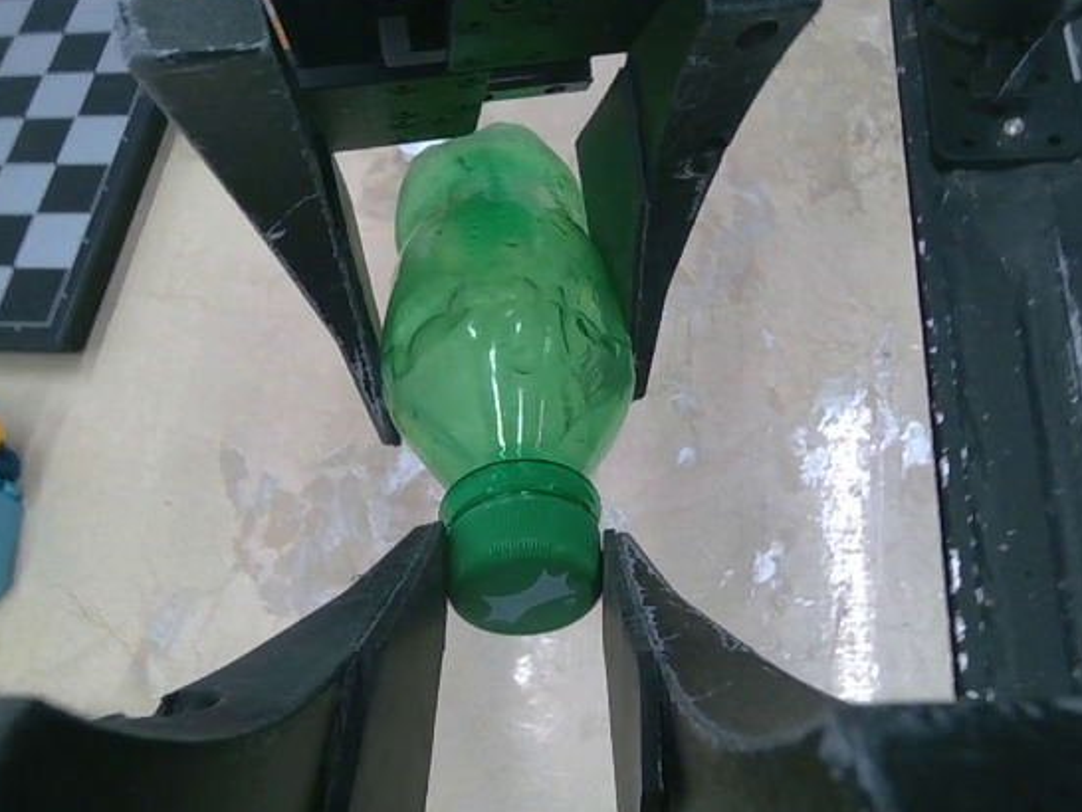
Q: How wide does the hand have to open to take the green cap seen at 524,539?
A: About 2.7 cm, judging by the image.
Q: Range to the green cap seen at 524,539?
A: About 13.5 cm from the camera.
